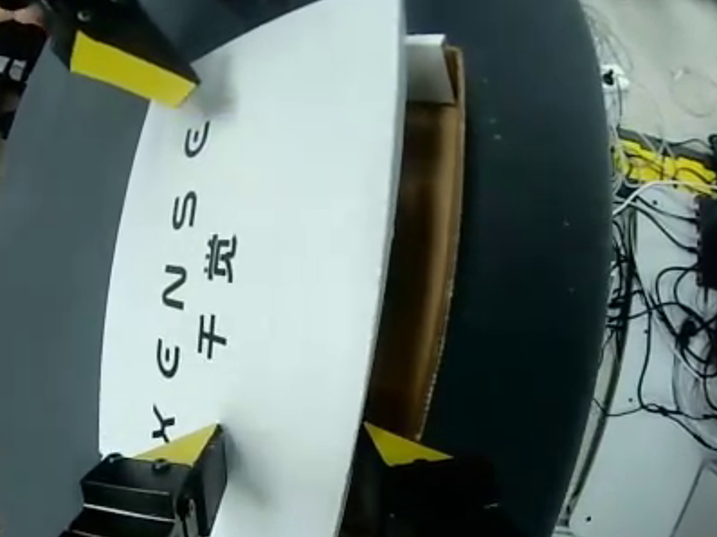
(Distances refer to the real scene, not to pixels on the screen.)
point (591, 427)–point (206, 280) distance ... 89.1 centimeters.
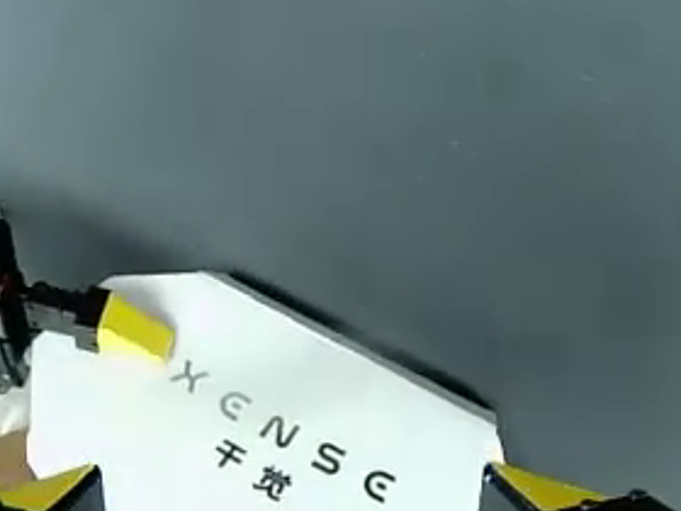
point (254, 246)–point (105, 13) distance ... 24.4 centimeters.
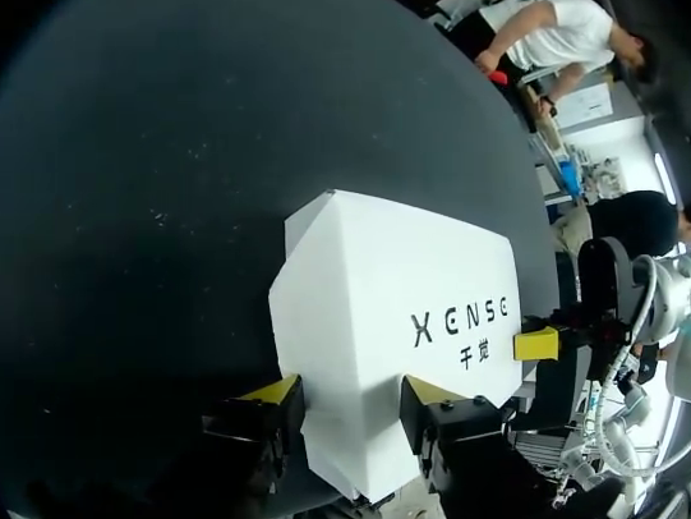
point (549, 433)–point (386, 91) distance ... 208.7 centimeters.
